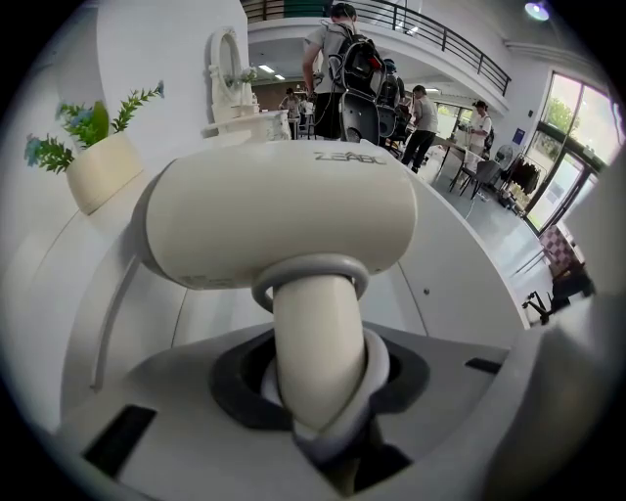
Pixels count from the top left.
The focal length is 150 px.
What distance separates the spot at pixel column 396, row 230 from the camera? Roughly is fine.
Roughly 3 inches.

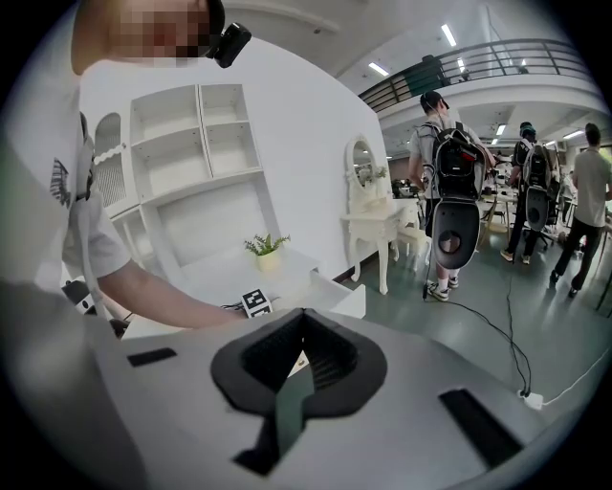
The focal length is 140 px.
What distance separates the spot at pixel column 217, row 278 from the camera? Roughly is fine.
Roughly 29 inches.

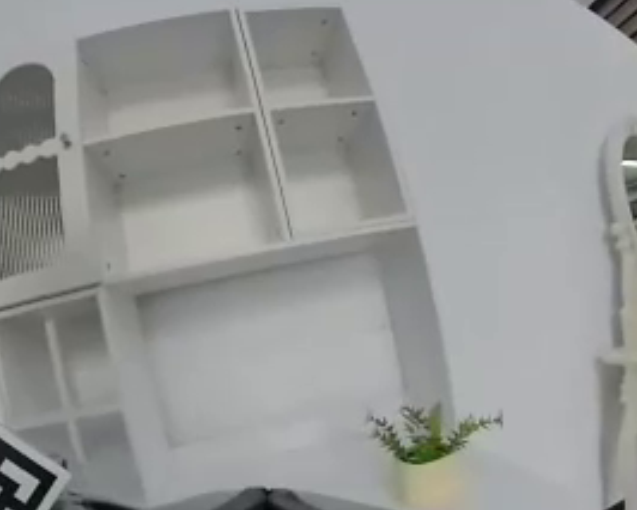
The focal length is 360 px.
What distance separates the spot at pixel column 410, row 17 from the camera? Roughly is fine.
Roughly 49 inches.

